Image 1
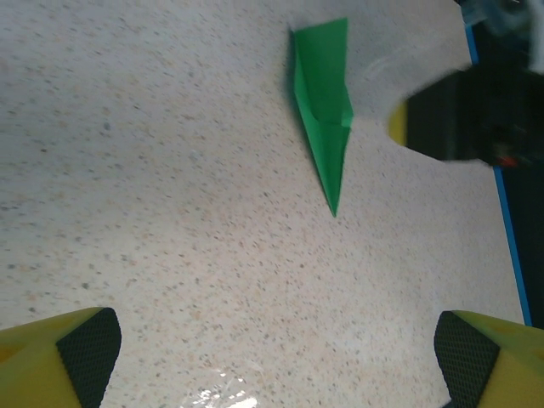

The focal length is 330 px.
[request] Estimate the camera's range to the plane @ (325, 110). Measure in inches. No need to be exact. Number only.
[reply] 13
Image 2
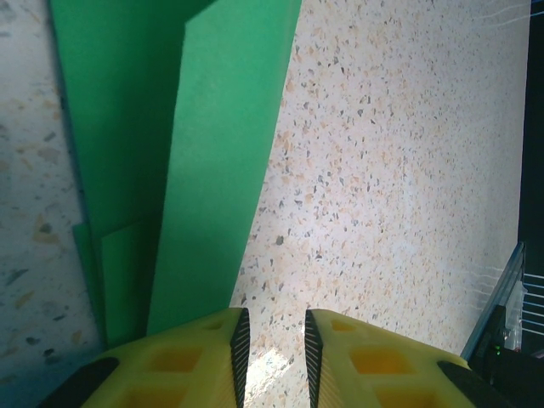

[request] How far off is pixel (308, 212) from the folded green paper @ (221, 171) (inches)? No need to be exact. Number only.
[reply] 2
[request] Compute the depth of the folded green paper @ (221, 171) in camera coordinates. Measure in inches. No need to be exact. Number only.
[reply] 3
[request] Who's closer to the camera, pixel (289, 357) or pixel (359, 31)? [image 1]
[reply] pixel (289, 357)
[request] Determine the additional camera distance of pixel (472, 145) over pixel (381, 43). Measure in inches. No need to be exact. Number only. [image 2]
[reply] 5
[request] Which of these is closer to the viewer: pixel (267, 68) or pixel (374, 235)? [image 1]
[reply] pixel (267, 68)
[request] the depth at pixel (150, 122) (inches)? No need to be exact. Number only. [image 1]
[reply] 10
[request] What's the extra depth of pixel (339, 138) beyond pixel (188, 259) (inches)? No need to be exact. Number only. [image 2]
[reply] 2
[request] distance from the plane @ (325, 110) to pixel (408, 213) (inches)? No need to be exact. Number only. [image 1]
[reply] 8
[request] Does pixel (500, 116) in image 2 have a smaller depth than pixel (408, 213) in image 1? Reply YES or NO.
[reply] YES
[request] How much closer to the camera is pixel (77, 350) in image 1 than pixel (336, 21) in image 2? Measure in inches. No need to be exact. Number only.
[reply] 2
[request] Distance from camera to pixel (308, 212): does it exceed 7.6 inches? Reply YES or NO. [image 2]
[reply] NO
